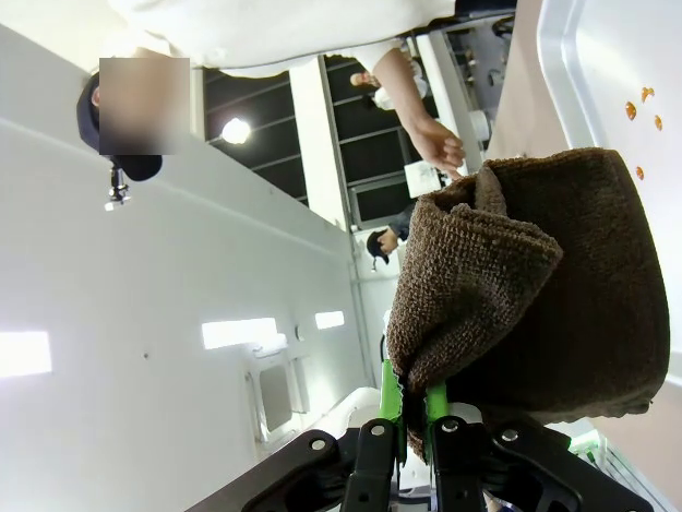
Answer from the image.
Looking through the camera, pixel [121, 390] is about 5.7 feet away.
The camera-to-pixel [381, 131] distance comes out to 19.2 feet.
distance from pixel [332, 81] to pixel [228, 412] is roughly 16.5 feet
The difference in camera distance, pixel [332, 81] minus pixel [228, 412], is 10.7 feet.
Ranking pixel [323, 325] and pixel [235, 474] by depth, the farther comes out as pixel [323, 325].
